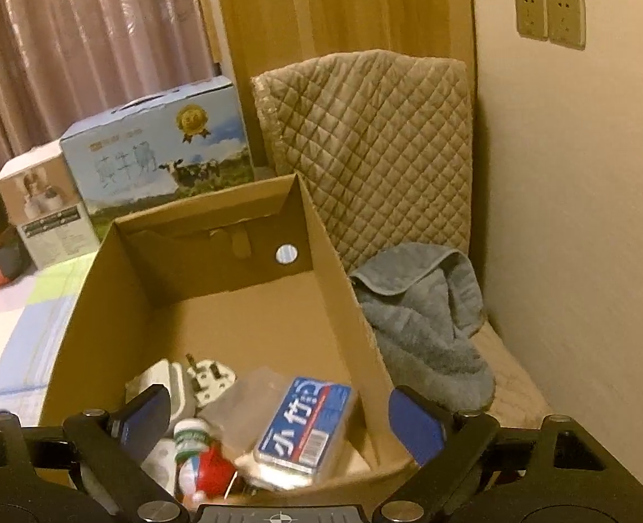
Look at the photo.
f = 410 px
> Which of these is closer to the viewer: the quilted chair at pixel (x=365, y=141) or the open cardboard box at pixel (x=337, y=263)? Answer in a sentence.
Between the quilted chair at pixel (x=365, y=141) and the open cardboard box at pixel (x=337, y=263), the lens is nearest to the open cardboard box.
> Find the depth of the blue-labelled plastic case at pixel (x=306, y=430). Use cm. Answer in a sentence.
The estimated depth of the blue-labelled plastic case at pixel (x=306, y=430) from the camera is 27.5 cm.
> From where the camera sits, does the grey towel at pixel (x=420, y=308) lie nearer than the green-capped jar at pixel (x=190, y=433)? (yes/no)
No.
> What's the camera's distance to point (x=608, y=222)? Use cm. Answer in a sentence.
Seen from the camera, point (x=608, y=222) lies at a depth of 53.6 cm.
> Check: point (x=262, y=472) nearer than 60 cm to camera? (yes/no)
Yes.
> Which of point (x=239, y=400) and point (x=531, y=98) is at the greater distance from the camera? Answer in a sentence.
Of point (x=239, y=400) and point (x=531, y=98), the camera is farther from point (x=531, y=98).
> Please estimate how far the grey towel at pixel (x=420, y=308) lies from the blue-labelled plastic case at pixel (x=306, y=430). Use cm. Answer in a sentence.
As the crow flies, the grey towel at pixel (x=420, y=308) to the blue-labelled plastic case at pixel (x=306, y=430) is 50.7 cm.
